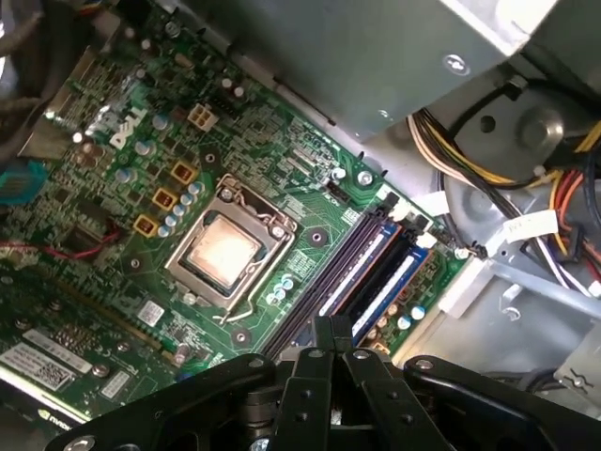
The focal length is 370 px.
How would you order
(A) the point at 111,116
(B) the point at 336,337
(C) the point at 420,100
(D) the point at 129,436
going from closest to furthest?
(D) the point at 129,436 → (C) the point at 420,100 → (B) the point at 336,337 → (A) the point at 111,116

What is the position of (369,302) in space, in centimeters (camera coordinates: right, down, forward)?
(3.6, 3.9, 19.8)

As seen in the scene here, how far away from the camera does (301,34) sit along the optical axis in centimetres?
12.7

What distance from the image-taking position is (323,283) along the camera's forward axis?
0.213 m

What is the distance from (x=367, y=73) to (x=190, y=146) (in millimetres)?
121

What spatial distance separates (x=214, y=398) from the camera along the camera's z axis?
0.095 metres

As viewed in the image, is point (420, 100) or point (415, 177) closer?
point (420, 100)

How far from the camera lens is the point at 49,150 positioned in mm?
200

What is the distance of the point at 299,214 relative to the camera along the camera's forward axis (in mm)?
213

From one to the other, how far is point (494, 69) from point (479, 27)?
17.8 centimetres

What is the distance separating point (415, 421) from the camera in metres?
0.078

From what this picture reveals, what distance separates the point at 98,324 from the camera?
19.8 centimetres

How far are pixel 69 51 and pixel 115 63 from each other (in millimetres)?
58

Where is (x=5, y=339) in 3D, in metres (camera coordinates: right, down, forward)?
(-0.126, 0.047, 0.156)

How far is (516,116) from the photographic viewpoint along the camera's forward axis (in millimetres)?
219

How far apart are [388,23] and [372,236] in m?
0.135

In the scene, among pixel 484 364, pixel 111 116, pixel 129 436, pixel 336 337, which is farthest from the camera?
pixel 484 364

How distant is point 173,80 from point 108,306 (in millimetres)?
135

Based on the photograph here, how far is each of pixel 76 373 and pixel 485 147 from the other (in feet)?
0.804

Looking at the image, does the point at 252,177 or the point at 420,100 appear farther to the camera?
the point at 252,177

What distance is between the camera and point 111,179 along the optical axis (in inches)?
8.19

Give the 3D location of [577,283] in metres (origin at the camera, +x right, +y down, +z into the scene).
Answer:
(0.153, 0.030, 0.203)

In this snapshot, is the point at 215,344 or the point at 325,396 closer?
the point at 325,396
